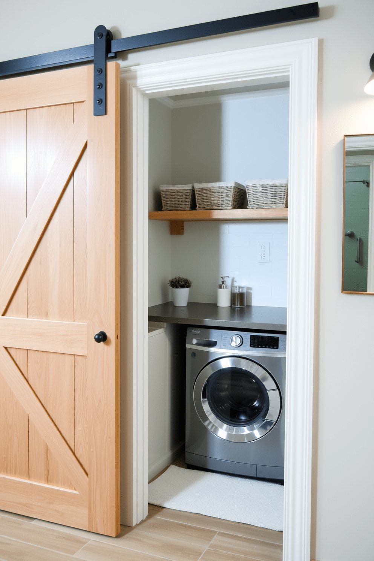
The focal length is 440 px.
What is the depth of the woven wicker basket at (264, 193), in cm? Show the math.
Edge pixels: (246, 192), (288, 192)
True size: about 25.3 cm
Size in the image = 288 - 246 = 42 px
Depth = focal length * true size / size in the image = 440 * 25.3 / 42 = 265.0 cm
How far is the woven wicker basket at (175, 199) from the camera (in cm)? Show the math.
Edge pixels: (161, 197), (195, 197)
True size: about 22.9 cm
Size in the image = 195 - 161 = 34 px
Depth = focal length * true size / size in the image = 440 * 22.9 / 34 = 296.4 cm
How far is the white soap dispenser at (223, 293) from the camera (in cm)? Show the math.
Edge pixels: (223, 276), (223, 307)
True size: about 21.4 cm
Size in the image = 307 - 276 = 31 px
Depth = focal length * true size / size in the image = 440 * 21.4 / 31 = 303.7 cm
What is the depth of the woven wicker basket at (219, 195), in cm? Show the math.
Edge pixels: (195, 197), (245, 194)
True size: about 32.3 cm
Size in the image = sqrt((245 - 195)^2 + (197 - 194)^2) = 50 px
Depth = focal length * true size / size in the image = 440 * 32.3 / 50 = 284.2 cm
